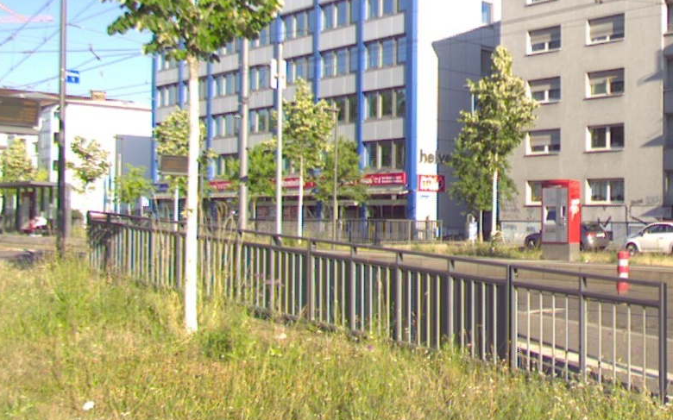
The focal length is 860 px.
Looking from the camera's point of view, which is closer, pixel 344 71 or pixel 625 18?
pixel 625 18

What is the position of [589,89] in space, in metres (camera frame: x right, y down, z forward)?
(13.32, -6.21, 43.86)

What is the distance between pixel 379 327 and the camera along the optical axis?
7.72 m

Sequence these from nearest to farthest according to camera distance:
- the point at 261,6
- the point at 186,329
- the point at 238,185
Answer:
the point at 186,329, the point at 261,6, the point at 238,185

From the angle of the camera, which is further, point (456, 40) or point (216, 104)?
point (216, 104)

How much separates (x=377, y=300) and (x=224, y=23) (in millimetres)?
2846

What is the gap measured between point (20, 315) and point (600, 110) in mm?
37250

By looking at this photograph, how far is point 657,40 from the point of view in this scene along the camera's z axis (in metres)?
40.0

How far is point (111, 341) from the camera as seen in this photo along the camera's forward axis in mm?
8738

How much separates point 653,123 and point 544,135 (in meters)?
7.34

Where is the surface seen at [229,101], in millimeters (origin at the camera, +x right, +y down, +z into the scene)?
(-8352, -8587, 72975)

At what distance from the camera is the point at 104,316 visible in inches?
383

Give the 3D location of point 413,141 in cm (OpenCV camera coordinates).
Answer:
(493, -420, 5471)

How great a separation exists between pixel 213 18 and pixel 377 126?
4950 centimetres

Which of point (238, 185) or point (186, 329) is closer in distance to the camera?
point (186, 329)

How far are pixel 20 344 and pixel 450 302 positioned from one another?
4.29 m

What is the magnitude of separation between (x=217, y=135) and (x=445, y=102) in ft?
84.8

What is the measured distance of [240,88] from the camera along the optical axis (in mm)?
71371

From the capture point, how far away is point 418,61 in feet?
180

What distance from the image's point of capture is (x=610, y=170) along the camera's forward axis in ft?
139

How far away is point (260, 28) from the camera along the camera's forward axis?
8510mm

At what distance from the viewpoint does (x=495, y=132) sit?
2520cm

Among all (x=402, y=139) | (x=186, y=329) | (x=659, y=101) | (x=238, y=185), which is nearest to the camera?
(x=186, y=329)
